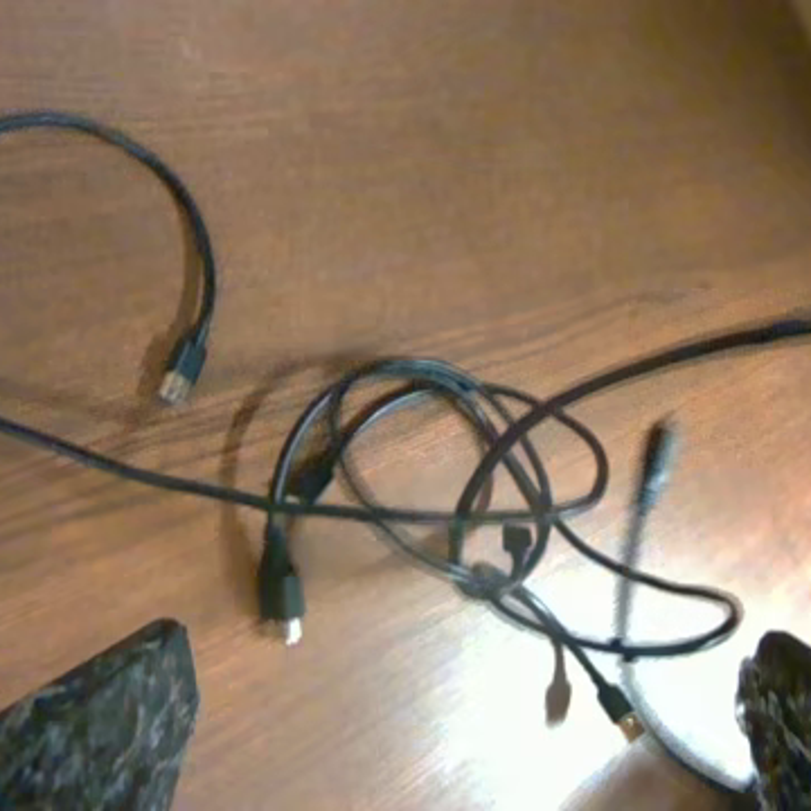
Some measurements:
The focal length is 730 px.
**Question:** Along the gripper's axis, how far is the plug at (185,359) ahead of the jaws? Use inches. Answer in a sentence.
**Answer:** The gripper's remaining advance to be level with the plug at (185,359) is 9.8 inches.

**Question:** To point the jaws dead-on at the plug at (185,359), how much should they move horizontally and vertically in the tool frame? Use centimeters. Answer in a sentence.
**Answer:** The in-plane displacement from the gripper axis to the plug at (185,359) amounts to 14.2 centimeters to the left and 5.9 centimeters down.

